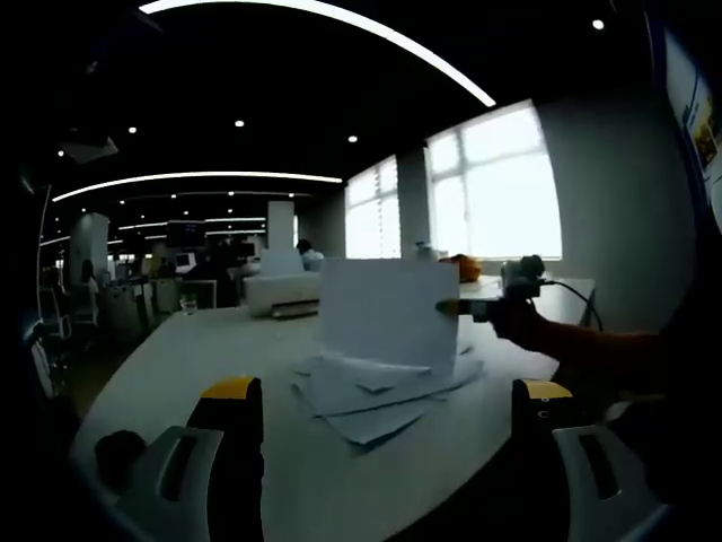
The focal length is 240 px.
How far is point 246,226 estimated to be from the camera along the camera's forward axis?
5.47 metres

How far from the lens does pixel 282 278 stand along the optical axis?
86.0cm

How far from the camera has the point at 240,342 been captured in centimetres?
52.6

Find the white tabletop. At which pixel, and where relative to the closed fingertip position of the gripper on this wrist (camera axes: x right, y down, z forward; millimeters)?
(226, 350), offset (-379, 141, 336)

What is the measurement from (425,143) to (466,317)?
3158 mm

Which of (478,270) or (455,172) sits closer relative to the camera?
(478,270)

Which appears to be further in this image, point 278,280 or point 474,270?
point 474,270

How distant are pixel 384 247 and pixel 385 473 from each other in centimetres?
404.6

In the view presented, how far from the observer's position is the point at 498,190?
2.36 meters

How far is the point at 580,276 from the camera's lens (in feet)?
5.44

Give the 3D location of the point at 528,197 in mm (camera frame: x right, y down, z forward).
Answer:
(1523, -783, 2075)

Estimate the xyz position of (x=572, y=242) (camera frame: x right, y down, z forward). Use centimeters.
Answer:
(178.8, -27.8, 171.3)

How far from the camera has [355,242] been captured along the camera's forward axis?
4.90 m

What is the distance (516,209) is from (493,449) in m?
2.57

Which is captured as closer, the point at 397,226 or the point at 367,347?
the point at 367,347

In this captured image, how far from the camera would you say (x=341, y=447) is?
20.5 centimetres

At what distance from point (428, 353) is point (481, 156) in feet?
9.21

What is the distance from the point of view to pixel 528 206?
2.09 metres
